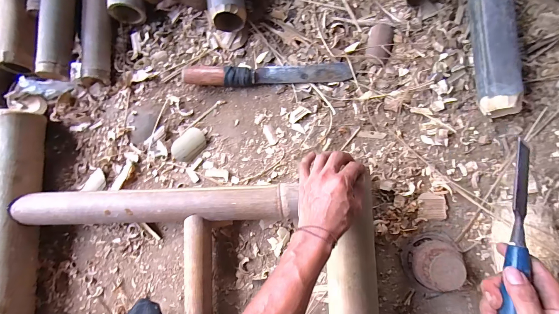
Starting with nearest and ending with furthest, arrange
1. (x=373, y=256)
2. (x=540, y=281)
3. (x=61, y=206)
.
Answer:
(x=540, y=281), (x=373, y=256), (x=61, y=206)

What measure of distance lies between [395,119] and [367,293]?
0.311m

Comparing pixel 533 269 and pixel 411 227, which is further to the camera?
pixel 411 227

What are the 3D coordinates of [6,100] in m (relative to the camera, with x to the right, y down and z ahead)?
(-0.536, -0.111, 0.511)

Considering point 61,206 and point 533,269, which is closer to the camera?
point 533,269

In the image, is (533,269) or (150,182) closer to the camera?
(533,269)

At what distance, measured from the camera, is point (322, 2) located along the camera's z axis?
0.523m

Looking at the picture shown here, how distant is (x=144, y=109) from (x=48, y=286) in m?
0.391

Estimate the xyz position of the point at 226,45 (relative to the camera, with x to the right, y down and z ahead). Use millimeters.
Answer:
(-109, -228, 534)

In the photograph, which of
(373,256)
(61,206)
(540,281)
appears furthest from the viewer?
(61,206)

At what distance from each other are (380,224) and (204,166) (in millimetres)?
344

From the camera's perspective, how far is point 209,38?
537mm

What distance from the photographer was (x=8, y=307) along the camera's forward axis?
44.0cm

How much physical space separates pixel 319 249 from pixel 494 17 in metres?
0.483

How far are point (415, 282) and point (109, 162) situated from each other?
620mm

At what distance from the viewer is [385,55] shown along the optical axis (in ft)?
1.683

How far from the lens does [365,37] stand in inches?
20.27

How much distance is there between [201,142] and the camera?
513 millimetres

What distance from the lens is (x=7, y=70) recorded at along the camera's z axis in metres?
0.524

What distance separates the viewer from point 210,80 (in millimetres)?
499

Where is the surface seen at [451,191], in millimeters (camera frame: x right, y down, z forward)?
(301, 60, 456)

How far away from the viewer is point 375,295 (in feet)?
1.330

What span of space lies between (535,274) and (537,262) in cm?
1.4
